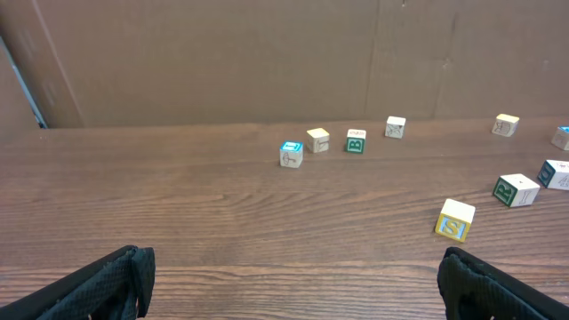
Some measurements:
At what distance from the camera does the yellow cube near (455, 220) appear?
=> Maybe 0.310 m.
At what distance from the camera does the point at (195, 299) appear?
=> Maybe 0.269 m.
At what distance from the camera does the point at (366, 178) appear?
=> Maybe 0.431 m.
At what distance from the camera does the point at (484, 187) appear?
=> Maybe 0.403 m.
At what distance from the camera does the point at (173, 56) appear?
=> Maybe 0.595 m.
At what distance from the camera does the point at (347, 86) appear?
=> Maybe 0.596 m.
